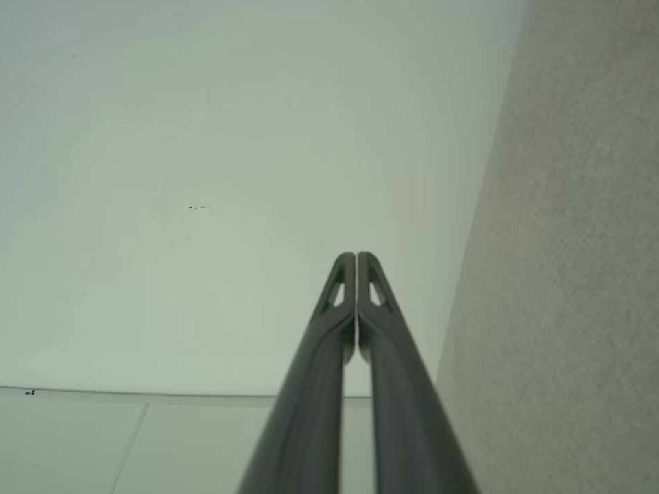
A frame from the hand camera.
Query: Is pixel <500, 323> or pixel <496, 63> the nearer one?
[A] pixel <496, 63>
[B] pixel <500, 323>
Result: B
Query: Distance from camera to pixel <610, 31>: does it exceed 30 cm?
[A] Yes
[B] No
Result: B
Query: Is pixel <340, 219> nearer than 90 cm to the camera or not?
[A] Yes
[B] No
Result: A
